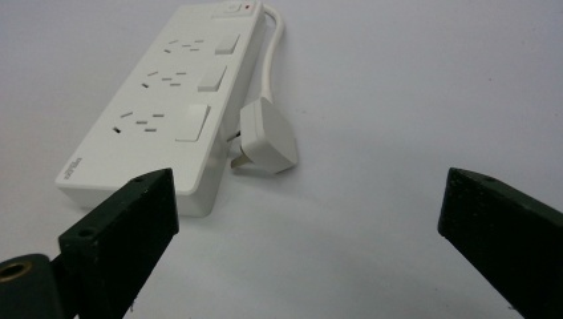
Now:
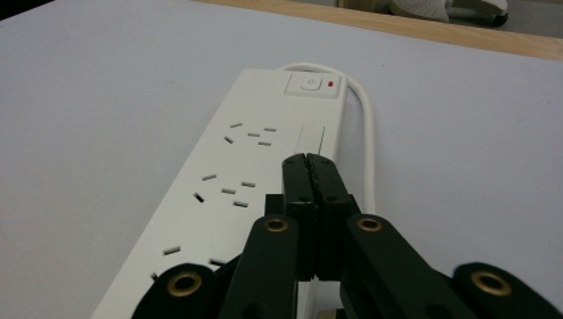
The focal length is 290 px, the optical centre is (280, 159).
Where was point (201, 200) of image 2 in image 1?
[146, 86]
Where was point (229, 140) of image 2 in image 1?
[167, 51]
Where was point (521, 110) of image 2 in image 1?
[397, 16]
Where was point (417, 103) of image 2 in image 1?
[322, 19]
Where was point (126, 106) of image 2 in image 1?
[86, 49]
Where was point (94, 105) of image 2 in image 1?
[58, 52]
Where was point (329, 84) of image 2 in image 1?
[246, 7]
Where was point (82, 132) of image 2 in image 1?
[51, 71]
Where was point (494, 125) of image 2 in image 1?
[376, 28]
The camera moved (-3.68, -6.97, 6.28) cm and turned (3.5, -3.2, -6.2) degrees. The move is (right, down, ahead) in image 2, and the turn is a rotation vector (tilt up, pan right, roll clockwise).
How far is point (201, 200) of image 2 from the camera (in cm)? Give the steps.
Match in image 1: (146, 86)
Lens distortion: small
With the camera's turn undone = (146, 86) rotated by (-3.5, 3.2, 6.2) degrees = (174, 93)
Disparity in y = 93 − 200 = -107 px
Pixels from centre = 93 − 159 = -66 px
Depth = (focal length × move down − pixels from centre × move ahead) ÷ disparity = (290 × (-6.97) − (-66) × 6.28) ÷ (-107) = (-2021.3 − (-414.48)) ÷ (-107) = -1606.82 ÷ (-107) = 15.0 cm
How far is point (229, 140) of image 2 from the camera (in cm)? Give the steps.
Match in image 1: (167, 51)
Lens distortion: small
With the camera's turn undone = (167, 51) rotated by (-3.5, 3.2, 6.2) degrees = (198, 62)
Disparity in y = 62 − 140 = -78 px
Pixels from centre = 62 − 159 = -97 px
Depth = (focal length × move down − pixels from centre × move ahead) ÷ disparity = (290 × (-6.97) − (-97) × 6.28) ÷ (-78) = (-2021.3 − (-609.16)) ÷ (-78) = -1412.14 ÷ (-78) = 18.1 cm
